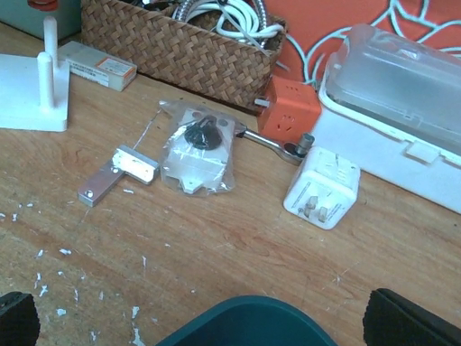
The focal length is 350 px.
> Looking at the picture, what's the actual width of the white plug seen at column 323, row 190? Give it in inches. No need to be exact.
To fit around the white plug seen at column 323, row 190, the fingers should spread 2 inches.
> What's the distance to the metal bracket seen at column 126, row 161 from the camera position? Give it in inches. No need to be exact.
The estimated depth of the metal bracket seen at column 126, row 161 from the camera is 13 inches.
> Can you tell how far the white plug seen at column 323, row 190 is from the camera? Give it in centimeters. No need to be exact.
The distance from the camera to the white plug seen at column 323, row 190 is 34 centimeters.
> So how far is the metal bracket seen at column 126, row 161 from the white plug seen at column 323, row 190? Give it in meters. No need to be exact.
The real-world distance between the metal bracket seen at column 126, row 161 and the white plug seen at column 323, row 190 is approximately 0.19 meters.
